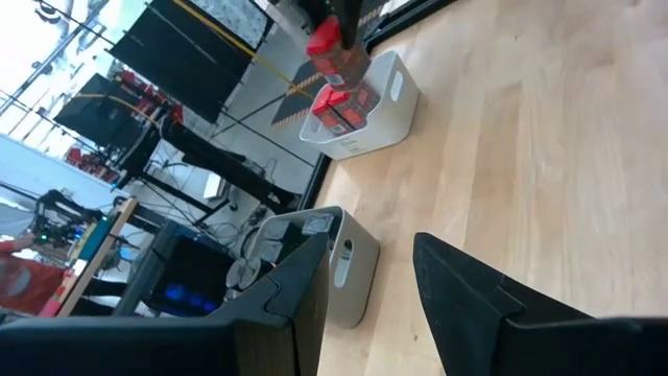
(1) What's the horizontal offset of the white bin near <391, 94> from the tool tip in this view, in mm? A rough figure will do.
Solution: Maybe 72 millimeters right.
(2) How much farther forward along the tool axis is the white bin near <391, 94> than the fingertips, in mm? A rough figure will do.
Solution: The white bin near <391, 94>: 438 millimeters.
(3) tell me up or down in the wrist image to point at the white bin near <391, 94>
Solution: Needs to go up.
